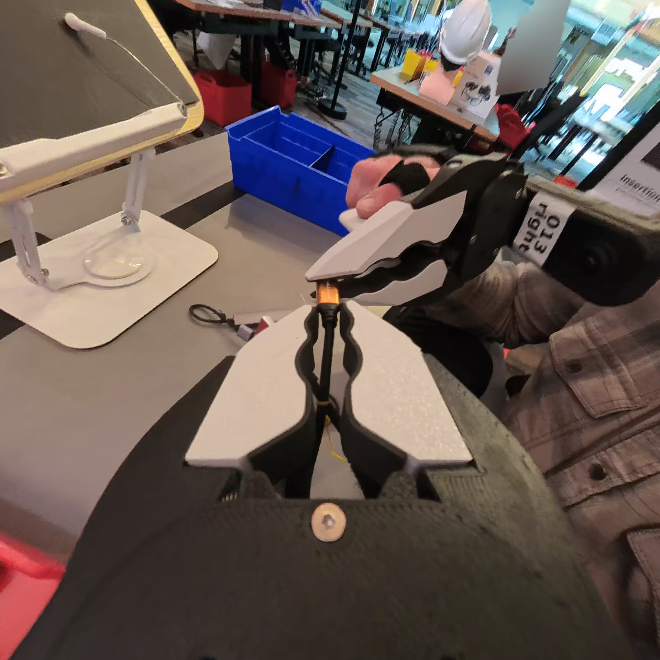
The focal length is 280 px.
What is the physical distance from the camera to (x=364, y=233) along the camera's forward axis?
14.2 centimetres

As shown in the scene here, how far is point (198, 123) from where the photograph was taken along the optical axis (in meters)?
0.339

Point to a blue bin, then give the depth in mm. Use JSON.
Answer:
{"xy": [285, 167], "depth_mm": 485}

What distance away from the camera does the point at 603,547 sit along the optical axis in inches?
7.70

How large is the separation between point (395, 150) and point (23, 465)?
1.263 ft

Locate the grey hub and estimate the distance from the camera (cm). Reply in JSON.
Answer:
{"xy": [251, 316], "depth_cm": 37.7}

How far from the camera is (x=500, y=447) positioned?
65mm

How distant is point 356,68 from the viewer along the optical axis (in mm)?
4965

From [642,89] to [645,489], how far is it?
22.182 feet

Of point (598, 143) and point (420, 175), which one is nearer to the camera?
point (420, 175)

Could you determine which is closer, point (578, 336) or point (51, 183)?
point (51, 183)

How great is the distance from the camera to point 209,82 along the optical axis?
2.117 metres

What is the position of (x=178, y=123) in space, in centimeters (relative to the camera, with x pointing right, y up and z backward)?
(-16.3, 22.3, -30.0)

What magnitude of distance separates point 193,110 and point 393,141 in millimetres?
3463

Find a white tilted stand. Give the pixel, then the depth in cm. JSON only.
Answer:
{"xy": [107, 278], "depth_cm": 34.3}

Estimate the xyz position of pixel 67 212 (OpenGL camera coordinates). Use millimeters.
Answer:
(-377, 170, -399)

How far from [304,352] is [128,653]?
7.2 centimetres

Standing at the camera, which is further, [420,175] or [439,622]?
[420,175]

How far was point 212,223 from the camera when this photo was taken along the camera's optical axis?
47.3cm

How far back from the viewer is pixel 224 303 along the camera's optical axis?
1.256ft
